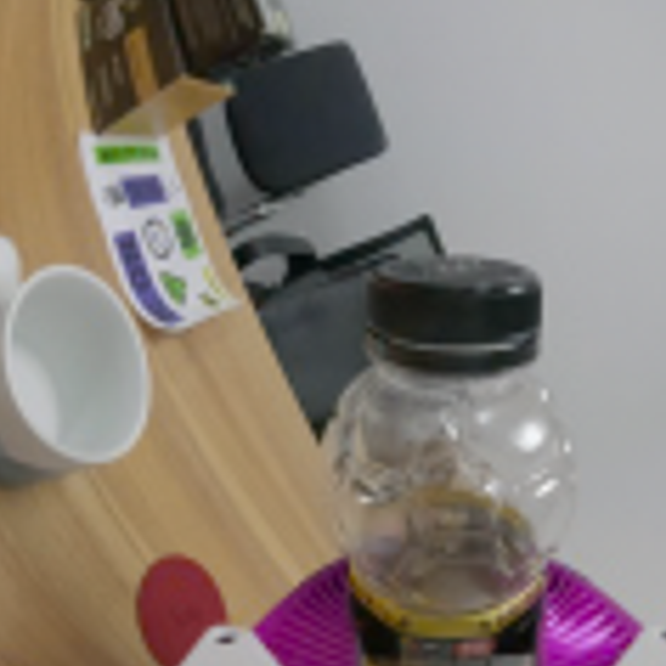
> Depth reading at point (x=386, y=595) (mm)? Digits only.
94
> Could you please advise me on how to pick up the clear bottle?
Please grip it gently around its sides, as squeezing too hard could dent it or make it slip.
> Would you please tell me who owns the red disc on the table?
I'm sorry, but I can't tell who owns it from the photo.
> farther from camera: point (x=301, y=380) than the white mug at (x=42, y=364)? Answer yes or no.
yes
> Of the two, the spot at (x=313, y=126) and the small red disc at (x=183, y=601), which is closest to the camera?
small red disc
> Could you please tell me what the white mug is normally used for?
Holding drinks
> Does point (x=194, y=239) lie beyond 300 millimeters of the camera? Answer yes or no.
yes
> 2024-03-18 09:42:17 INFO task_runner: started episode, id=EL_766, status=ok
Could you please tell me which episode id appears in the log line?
The episode id in the log line is EL_766.
